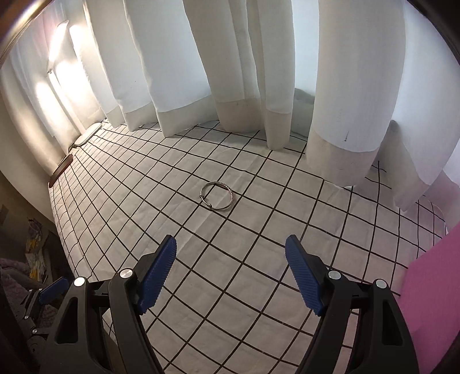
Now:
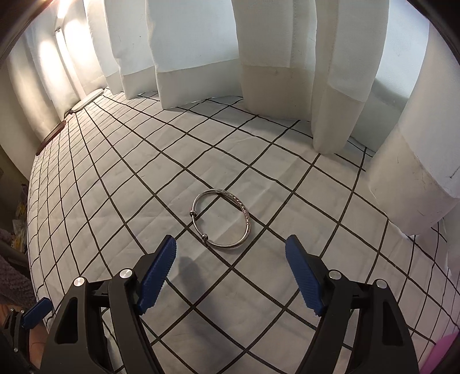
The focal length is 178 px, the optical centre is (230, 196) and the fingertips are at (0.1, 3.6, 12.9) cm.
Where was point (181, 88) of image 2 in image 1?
[177, 121]
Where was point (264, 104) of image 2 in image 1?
[234, 125]
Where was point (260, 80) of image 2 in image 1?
[228, 110]
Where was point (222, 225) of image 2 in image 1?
[218, 199]
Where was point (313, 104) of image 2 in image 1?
[263, 119]
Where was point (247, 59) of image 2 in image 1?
[218, 98]
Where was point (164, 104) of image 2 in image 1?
[165, 134]
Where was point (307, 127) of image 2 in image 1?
[264, 133]
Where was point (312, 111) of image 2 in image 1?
[264, 123]
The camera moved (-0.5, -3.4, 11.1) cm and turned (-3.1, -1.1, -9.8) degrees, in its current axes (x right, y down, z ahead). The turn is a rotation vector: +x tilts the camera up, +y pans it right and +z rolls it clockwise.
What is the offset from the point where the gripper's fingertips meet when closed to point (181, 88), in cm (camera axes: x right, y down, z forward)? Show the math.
Same point in image 1: (177, 121)
Lens distortion: too large to triangulate
Depth ≈ 21.6 cm
Right of the camera ≈ -7.1 cm
Down from the camera ≈ -15.7 cm
From the fingertips = (right, down, depth) − fingertips = (-7.1, -15.7, 21.6) − (0.1, 3.6, 12.9) = (-7.2, -19.3, 8.7) cm
If I closed now, would that point be between the fingertips? no
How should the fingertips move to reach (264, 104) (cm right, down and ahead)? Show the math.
Same point in image 1: (234, 125)
Lens distortion: too large to triangulate
Depth ≈ 19.4 cm
Right of the camera ≈ 4.1 cm
Down from the camera ≈ -11.2 cm
From the fingertips = (right, down, depth) − fingertips = (4.1, -11.2, 19.4) − (0.1, 3.6, 12.9) = (4.0, -14.8, 6.5) cm
If I closed now, would that point be between the fingertips? no
